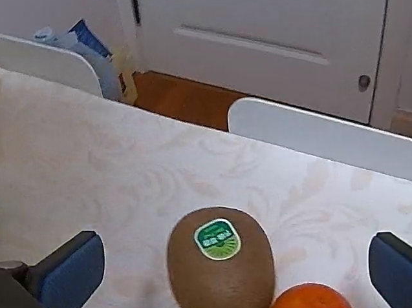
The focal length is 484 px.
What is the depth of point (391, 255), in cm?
11.9
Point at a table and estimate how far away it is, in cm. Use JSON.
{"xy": [110, 153], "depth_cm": 30.5}
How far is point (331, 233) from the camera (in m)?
0.252
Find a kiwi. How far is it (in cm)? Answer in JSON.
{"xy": [219, 277], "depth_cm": 20.1}
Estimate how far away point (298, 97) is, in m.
1.440
